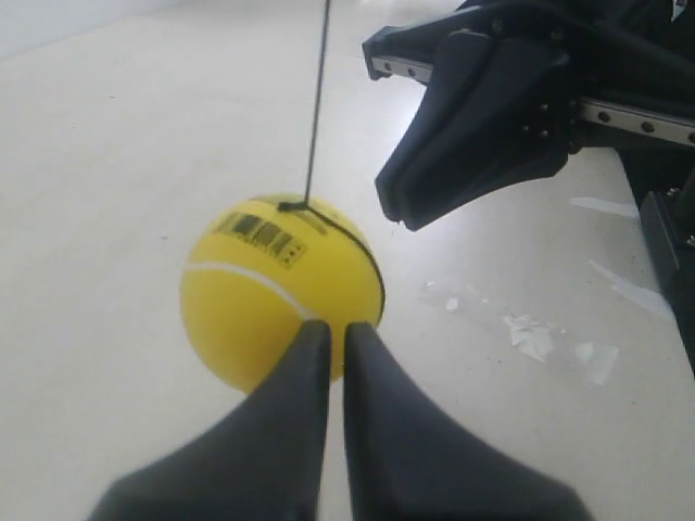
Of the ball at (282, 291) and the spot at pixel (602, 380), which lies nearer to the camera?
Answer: the ball at (282, 291)
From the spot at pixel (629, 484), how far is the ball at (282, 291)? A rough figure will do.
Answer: 9 inches
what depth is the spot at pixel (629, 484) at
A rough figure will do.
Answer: 10 inches
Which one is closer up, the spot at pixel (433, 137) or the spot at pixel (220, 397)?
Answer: the spot at pixel (433, 137)
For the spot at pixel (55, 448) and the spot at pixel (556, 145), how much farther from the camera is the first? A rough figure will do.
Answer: 2 inches
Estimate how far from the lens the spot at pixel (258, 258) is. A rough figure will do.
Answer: 5 inches
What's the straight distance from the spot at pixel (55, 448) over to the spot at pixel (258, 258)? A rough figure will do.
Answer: 7 inches
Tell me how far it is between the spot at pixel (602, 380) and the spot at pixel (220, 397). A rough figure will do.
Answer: 8 inches
